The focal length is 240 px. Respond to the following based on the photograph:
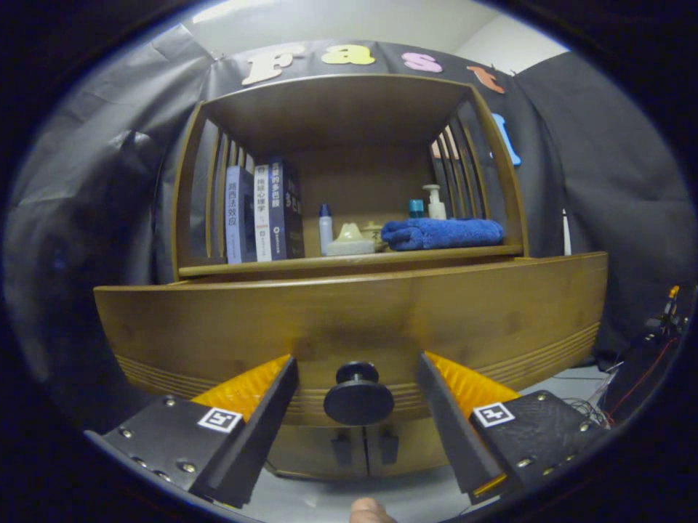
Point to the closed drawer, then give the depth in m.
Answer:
[351,319], 0.147 m

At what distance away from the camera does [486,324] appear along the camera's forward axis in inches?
5.87

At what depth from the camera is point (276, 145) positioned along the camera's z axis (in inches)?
22.61

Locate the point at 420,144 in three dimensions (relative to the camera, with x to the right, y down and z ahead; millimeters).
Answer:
(215, -412, 624)

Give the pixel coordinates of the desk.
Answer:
[563, 264]

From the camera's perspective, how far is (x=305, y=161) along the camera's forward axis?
2.120 feet

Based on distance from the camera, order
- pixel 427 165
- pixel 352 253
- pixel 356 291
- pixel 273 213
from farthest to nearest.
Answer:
pixel 427 165 > pixel 273 213 > pixel 352 253 > pixel 356 291

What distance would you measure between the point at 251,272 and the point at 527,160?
106.4cm

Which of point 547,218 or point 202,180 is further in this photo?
point 547,218

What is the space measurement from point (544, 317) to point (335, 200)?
0.594 m

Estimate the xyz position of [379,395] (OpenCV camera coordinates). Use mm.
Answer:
(16, 82, 107)

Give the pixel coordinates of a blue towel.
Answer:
(444,233)

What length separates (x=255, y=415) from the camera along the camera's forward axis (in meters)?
0.072

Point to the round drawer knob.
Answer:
(358, 396)

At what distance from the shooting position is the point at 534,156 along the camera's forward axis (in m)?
0.680

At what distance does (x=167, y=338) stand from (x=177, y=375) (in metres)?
0.043

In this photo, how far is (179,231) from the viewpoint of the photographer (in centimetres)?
30.7

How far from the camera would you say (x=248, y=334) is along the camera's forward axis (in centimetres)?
14.7

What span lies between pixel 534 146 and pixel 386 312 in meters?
1.141

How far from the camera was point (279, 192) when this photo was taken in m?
0.484

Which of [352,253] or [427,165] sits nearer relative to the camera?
[352,253]
